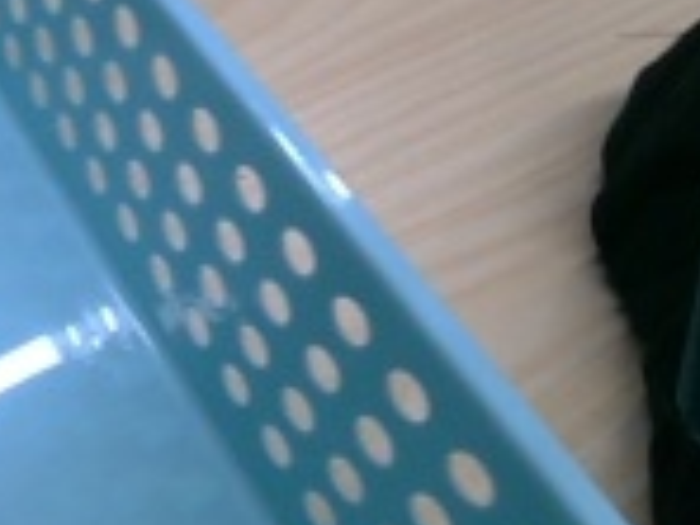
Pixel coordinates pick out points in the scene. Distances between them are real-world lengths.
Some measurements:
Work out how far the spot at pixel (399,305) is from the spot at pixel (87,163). 10.4 centimeters
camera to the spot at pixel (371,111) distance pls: 30.3 centimeters
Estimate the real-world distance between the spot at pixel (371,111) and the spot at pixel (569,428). 10.3 centimeters
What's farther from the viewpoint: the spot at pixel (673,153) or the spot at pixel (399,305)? The spot at pixel (673,153)
